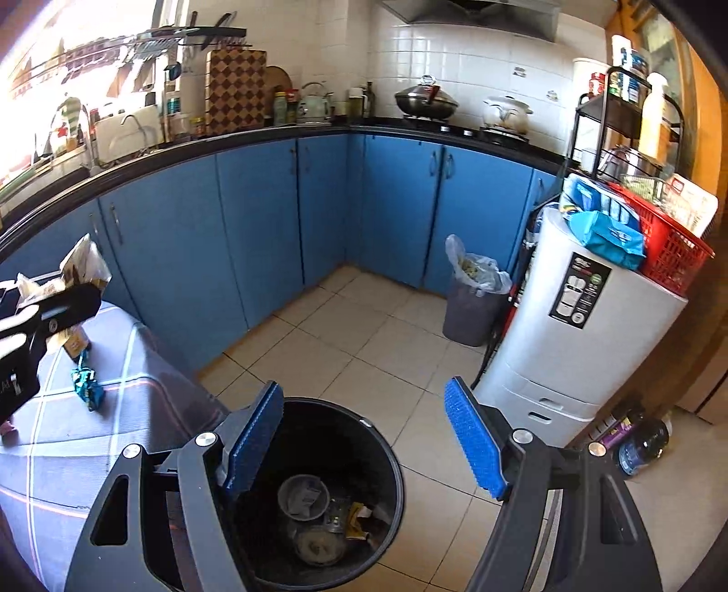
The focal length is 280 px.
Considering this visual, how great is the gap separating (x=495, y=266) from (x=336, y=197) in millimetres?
786

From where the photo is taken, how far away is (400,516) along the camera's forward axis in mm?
207

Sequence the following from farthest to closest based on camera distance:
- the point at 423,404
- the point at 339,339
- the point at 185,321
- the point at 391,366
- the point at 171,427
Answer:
the point at 339,339 → the point at 391,366 → the point at 423,404 → the point at 185,321 → the point at 171,427

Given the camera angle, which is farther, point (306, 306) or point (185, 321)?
point (306, 306)

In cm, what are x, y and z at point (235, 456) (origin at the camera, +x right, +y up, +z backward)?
(-3.6, -4.2, -6.5)

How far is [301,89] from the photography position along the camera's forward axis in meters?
1.21

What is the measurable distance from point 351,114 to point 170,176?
1196 millimetres

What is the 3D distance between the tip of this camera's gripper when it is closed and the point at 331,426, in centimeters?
22.3

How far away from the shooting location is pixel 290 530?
33.6 centimetres

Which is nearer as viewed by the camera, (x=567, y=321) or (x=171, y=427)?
(x=171, y=427)

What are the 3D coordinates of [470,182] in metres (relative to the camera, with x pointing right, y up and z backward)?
(0.431, 0.514, -0.993)

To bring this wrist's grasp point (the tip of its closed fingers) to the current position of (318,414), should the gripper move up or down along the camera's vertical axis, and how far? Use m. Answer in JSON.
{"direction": "down", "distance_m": 0.087}

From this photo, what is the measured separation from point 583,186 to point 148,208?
97.5 cm

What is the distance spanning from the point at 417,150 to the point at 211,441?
121.7cm

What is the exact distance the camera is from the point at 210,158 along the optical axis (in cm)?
63.8

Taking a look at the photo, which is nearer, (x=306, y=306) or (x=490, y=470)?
(x=490, y=470)

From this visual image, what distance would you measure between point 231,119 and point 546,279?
4.340 ft

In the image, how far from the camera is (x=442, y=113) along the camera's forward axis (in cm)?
108.0

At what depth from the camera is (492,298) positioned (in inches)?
37.79

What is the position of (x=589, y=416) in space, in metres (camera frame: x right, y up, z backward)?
(0.556, -0.265, -0.484)

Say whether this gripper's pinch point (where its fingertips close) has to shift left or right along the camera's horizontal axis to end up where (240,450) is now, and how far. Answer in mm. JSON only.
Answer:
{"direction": "left", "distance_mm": 37}

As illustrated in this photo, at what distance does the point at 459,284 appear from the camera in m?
1.01

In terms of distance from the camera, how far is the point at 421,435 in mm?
816

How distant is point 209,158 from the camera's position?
638mm

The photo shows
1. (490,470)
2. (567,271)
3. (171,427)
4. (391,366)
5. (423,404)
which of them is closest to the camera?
(490,470)

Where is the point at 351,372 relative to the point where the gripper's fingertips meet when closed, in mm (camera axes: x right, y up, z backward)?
(-46, -195, -878)

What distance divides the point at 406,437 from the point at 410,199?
3.158 feet
